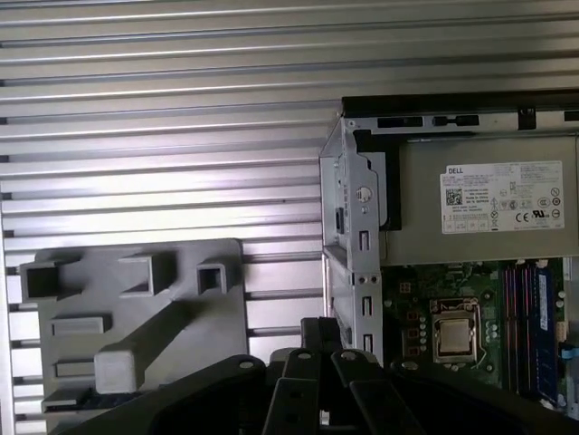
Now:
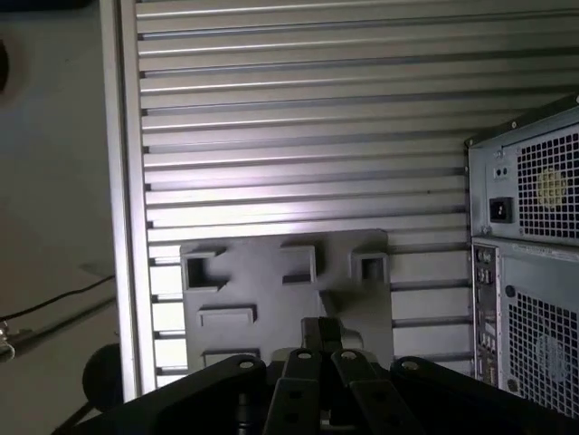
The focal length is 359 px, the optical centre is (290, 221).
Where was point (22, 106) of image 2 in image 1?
out of view
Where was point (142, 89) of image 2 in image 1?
[2, 97]
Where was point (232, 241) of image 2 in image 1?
[87, 250]
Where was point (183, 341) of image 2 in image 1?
[38, 350]
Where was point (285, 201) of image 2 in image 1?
[139, 210]
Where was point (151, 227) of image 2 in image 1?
[10, 235]
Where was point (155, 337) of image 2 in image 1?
[12, 346]
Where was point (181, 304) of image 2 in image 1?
[36, 314]
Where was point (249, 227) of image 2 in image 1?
[105, 236]
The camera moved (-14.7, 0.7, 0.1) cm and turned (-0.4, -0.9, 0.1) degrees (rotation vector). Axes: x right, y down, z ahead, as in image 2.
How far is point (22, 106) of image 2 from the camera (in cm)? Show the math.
Match in image 1: out of view, so can't triangulate
Depth: about 116.6 cm
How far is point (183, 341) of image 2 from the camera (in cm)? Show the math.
Match in image 1: (38, 350)
Lens distortion: small
With the camera's turn undone = (38, 350) rotated by (0.4, 0.9, -0.1) degrees = (47, 346)
Parallax in x = 47 - 183 = -136 px
Pixels from centre = 47 - 290 = -243 px
Depth = (focal length * move right - pixels from centre * move ahead) / parallax = (359 * (-14.7) - (-243) * 0.1) / (-136) = (-5277.3 - (-24.3)) / (-136) = -5253 / (-136) = 38.6 cm
